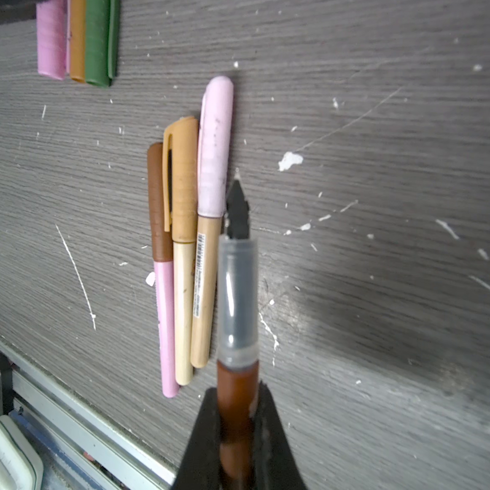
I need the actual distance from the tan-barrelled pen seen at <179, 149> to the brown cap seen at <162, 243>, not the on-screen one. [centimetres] Approximately 4.6 cm
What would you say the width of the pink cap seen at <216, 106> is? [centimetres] Approximately 1.5 cm
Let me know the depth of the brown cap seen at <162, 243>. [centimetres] Approximately 15.1 cm
